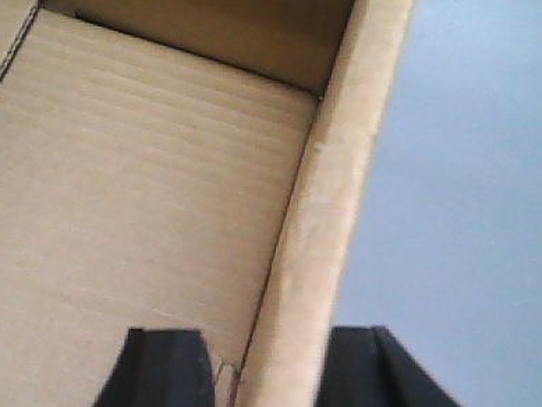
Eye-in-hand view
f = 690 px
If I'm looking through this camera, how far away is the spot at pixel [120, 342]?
Approximately 0.284 m.
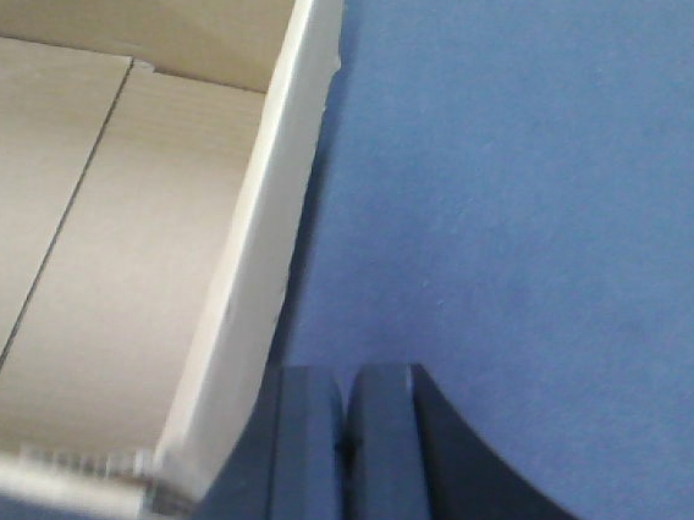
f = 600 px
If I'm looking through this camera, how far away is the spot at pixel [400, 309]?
Approximately 0.421 m.
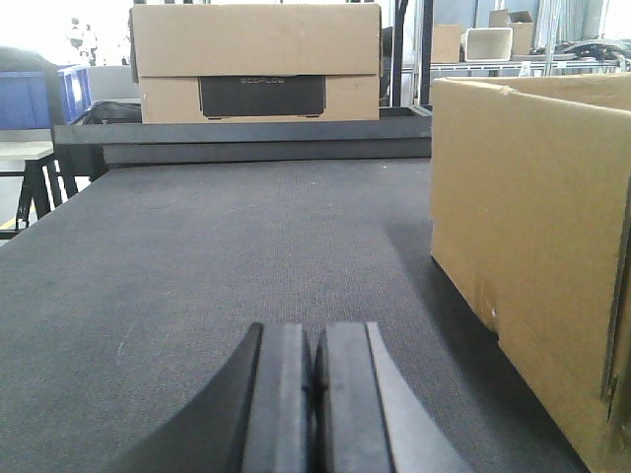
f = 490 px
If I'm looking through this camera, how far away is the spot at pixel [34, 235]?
Approximately 0.640 m.
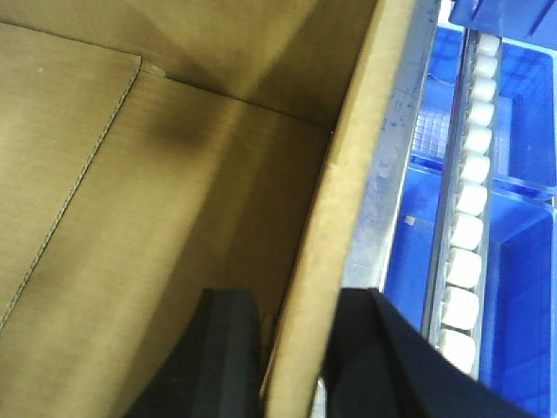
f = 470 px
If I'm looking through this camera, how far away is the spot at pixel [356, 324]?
Approximately 0.097 m.
